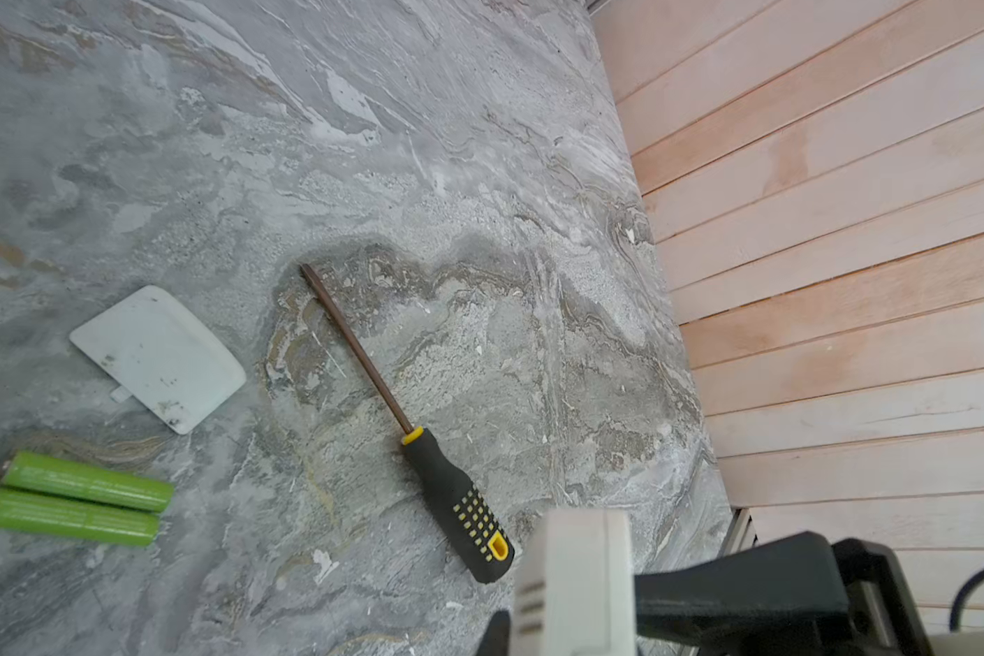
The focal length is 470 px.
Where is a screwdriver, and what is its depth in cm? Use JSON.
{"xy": [453, 499], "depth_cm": 25.8}
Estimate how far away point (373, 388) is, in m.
0.258
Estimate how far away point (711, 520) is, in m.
0.594
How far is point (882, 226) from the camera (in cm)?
54.9
